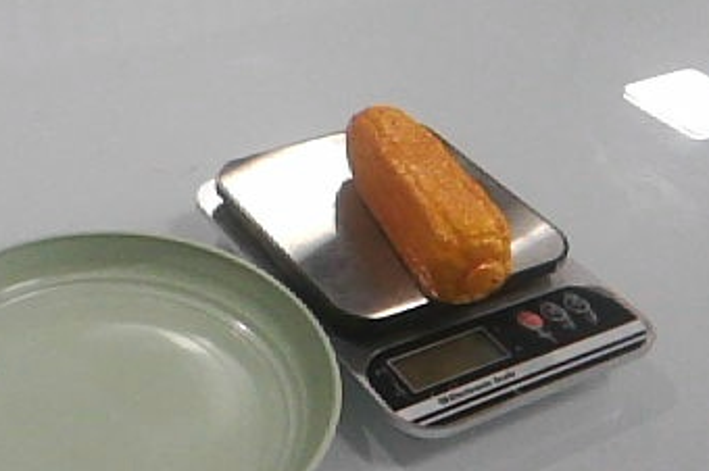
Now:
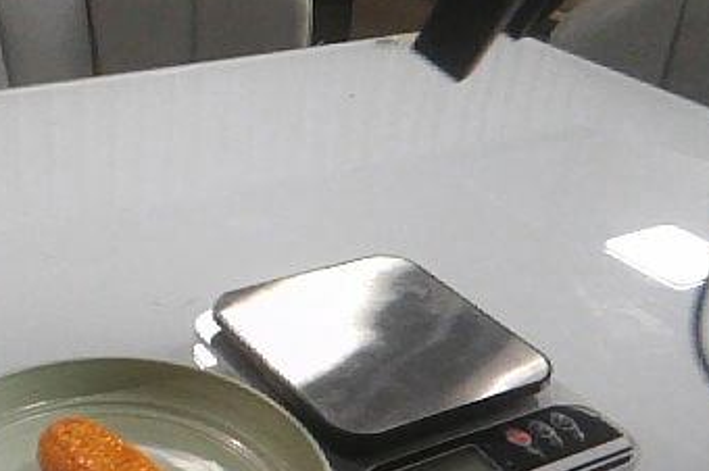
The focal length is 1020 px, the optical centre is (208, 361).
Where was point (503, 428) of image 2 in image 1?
[514, 310]
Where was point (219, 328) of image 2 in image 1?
[222, 200]
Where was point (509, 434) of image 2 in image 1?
[520, 317]
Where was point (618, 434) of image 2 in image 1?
[632, 317]
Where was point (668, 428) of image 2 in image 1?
[685, 306]
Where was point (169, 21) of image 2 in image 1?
out of view
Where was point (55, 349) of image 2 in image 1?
[51, 219]
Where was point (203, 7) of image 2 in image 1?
out of view
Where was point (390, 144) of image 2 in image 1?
out of view
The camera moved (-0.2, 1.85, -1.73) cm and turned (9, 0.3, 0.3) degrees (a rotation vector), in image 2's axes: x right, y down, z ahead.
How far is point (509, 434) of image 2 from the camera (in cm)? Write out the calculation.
Same point in image 1: (520, 317)
Lens distortion: small
Corrected for the turn = (520, 317) rotated by (-9, -0.3, -0.3) degrees = (516, 476)
Parallax in y = 476 - 434 = 42 px
Pixels from centre = 476 - 361 = 115 px
Depth = (focal length * move down - pixels from centre * move ahead) / parallax = (1020 * 1.85 - 115 * (-1.73)) / 42 = (1887 - (-198.95)) / 42 = 2085.95 / 42 = 49.7 cm
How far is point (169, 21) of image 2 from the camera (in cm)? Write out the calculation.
Same point in image 1: out of view, so can't triangulate
Depth ≈ 125.1 cm
